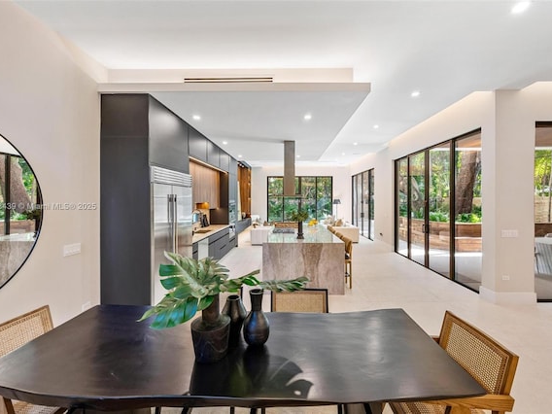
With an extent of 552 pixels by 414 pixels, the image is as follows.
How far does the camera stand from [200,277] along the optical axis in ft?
4.08

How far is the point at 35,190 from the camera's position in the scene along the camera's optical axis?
2506mm

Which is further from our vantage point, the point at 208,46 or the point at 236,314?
the point at 208,46

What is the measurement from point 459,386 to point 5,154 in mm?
3444

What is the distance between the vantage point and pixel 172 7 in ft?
7.67

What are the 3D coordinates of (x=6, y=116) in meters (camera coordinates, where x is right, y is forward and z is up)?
(-2.24, 2.23, 0.76)

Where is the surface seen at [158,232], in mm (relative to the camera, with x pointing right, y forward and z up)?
(-1579, 3564, -348)

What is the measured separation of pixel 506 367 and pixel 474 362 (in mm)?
202

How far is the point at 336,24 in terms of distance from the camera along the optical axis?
8.31 feet

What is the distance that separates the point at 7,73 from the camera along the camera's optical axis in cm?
224

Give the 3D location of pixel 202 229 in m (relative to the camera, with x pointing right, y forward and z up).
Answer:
(-1.77, 6.35, -0.55)

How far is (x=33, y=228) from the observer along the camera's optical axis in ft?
8.13

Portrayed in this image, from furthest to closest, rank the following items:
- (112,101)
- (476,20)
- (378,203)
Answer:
1. (378,203)
2. (112,101)
3. (476,20)

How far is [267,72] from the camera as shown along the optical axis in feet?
11.4

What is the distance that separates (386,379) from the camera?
1105mm

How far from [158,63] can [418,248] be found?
21.5 ft

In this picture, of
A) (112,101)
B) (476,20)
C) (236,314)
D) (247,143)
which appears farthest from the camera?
(247,143)

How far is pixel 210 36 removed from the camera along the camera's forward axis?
277cm

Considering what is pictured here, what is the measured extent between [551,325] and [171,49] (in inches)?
226

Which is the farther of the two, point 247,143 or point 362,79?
point 247,143

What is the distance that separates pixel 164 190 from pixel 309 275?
2.67 metres

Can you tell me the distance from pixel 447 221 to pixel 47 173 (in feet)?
20.5

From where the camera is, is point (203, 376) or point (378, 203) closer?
point (203, 376)
